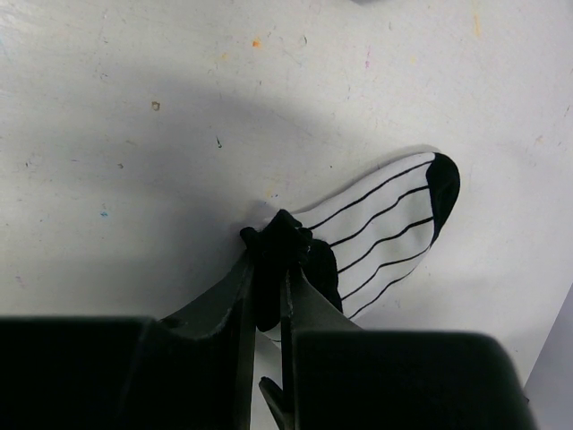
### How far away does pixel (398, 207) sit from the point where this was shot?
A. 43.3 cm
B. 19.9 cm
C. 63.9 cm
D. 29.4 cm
B

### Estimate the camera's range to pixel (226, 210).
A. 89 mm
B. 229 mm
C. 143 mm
C

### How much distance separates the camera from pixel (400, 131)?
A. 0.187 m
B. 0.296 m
A

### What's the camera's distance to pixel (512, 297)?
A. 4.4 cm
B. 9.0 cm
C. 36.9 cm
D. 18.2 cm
C

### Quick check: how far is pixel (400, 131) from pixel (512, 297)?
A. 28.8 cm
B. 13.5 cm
A

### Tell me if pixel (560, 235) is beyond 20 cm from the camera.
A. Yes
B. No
A

